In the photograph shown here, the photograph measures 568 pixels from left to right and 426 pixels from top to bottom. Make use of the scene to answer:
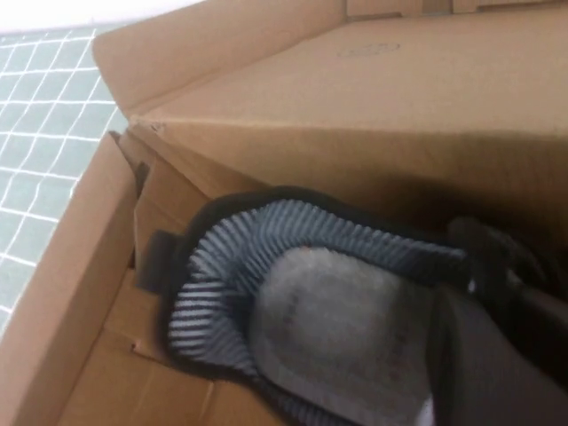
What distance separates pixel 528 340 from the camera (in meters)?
0.111

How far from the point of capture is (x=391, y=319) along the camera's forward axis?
14.0 cm

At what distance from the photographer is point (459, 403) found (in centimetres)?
7.3

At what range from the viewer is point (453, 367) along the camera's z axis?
0.271 feet

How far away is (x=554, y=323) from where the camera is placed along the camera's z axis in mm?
102

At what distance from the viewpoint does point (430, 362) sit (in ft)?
0.276

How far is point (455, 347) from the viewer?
0.287 feet

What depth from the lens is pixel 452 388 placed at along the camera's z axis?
78 millimetres
